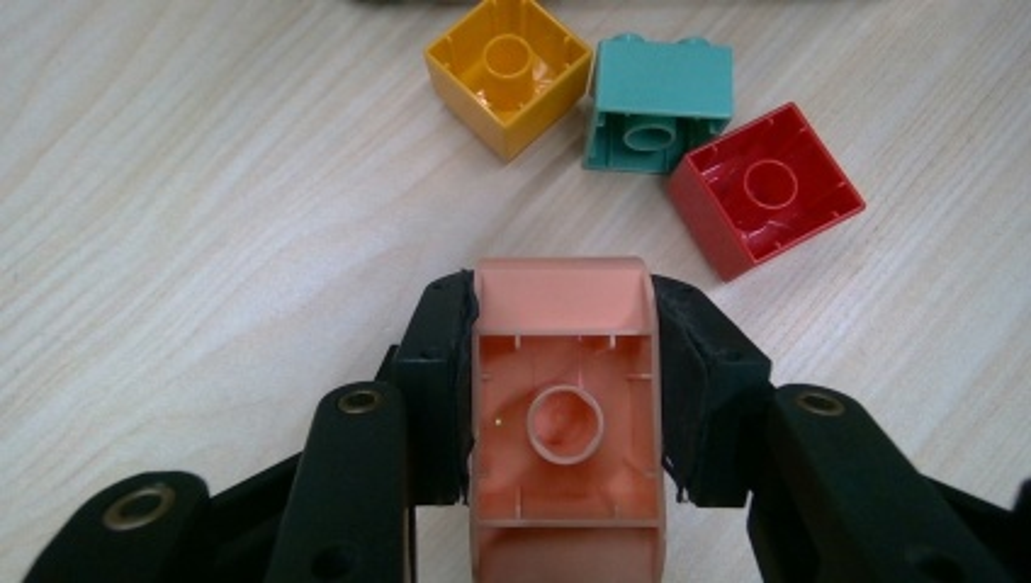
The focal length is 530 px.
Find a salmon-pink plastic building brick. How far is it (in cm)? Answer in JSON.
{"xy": [567, 516], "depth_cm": 8.6}
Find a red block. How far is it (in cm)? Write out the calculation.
Pixel: (759, 188)
Edge pixels: (732, 135), (791, 247)
Apparent size = √((791 - 732)² + (247 - 135)²) = 127 px
Real size ≈ 3.1 cm
Distance = focal length × real size / apparent size = 530 × 3.1 / 127 = 12.9 cm
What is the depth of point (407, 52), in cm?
16.3
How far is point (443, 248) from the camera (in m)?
0.149
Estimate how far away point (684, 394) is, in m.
0.081
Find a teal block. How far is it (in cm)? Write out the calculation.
Pixel: (660, 81)
Edge pixels: (593, 100), (731, 110)
Apparent size = √((731 - 593)² + (110 - 100)²) = 138 px
Real size ≈ 3.2 cm
Distance = focal length × real size / apparent size = 530 × 3.2 / 138 = 12.3 cm
